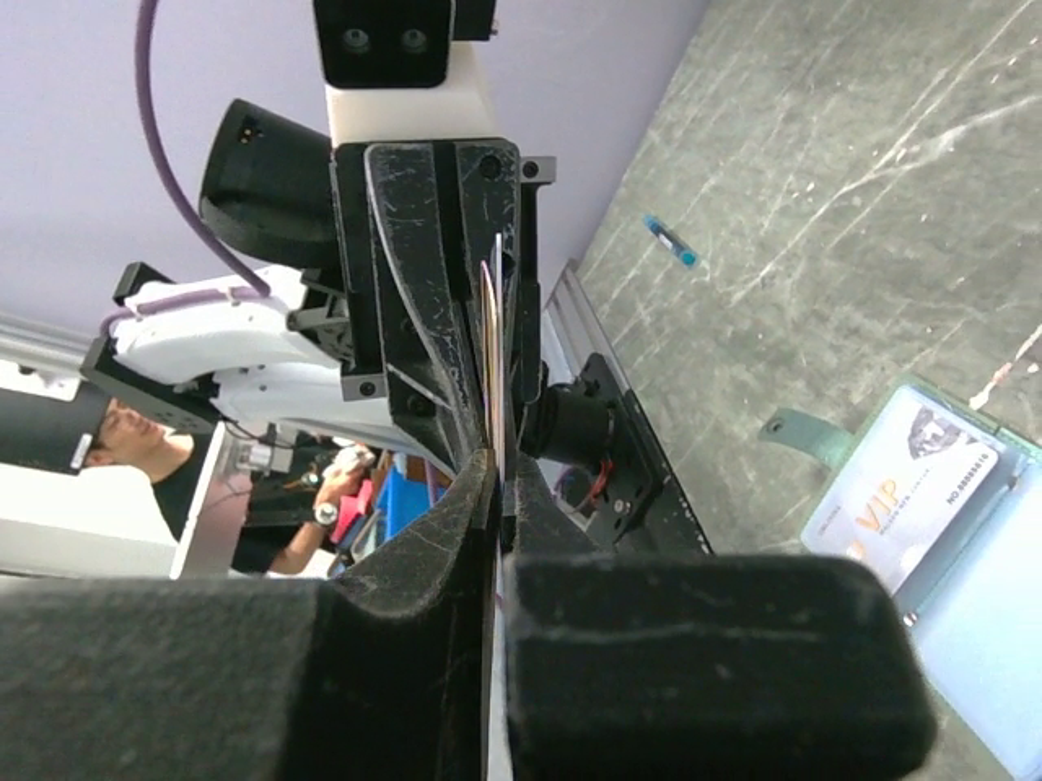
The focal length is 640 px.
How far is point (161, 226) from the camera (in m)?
0.704
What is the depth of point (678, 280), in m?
0.542
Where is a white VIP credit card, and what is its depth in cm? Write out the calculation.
Location: (920, 462)
Edges: (849, 459), (947, 526)
Span in the image = sqrt((947 - 849)^2 + (526 - 459)^2) = 119 px
Real span ≈ 5.5 cm
Distance from the camera = focal length * real span / span in the image = 640 * 5.5 / 119 = 29.6 cm
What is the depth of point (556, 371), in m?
0.734
